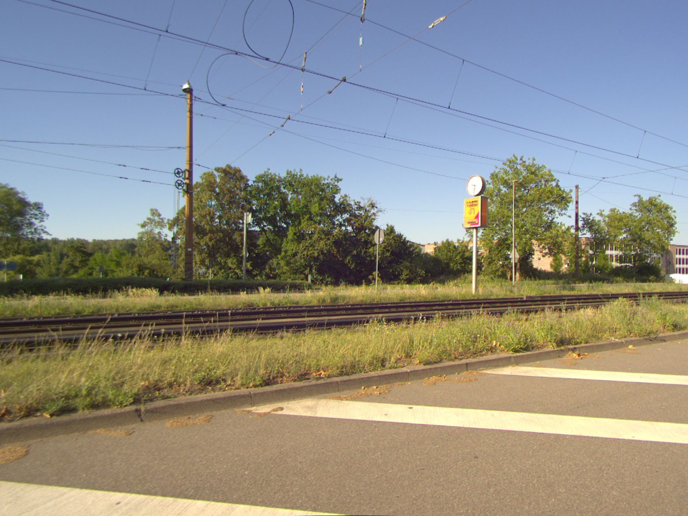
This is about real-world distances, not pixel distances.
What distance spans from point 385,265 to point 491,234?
12565 millimetres

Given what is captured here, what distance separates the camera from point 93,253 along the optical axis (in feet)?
200

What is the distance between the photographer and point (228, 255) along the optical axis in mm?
42632

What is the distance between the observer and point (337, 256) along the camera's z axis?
4296 centimetres

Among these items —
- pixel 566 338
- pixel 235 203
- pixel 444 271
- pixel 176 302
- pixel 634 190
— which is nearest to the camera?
pixel 566 338

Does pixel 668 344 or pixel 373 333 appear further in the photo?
pixel 668 344

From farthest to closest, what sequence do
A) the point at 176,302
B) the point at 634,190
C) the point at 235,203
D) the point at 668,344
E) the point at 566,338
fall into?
the point at 634,190, the point at 235,203, the point at 176,302, the point at 668,344, the point at 566,338

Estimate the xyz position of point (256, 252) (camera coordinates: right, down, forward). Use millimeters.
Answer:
(-8851, -543, 43155)

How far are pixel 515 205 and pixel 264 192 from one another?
92.2 feet

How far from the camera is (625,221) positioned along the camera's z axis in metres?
57.1

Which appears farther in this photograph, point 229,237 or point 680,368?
point 229,237

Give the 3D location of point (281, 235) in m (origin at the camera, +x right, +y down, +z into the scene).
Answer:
(-6.47, -2.26, 44.27)

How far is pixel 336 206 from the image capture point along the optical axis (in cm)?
4595

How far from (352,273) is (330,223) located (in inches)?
215

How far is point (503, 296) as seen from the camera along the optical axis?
18.7m

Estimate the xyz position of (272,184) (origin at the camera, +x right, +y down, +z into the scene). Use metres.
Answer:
(-7.24, -7.23, 43.32)

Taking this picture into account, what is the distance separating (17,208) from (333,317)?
81.7m

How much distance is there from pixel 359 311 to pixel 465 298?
6.83m

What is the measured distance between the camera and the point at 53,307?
1077 cm

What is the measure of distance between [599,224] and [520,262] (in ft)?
35.6

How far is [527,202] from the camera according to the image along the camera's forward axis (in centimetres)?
4803

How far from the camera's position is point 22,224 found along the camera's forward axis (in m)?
75.1

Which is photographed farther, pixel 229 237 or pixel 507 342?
pixel 229 237
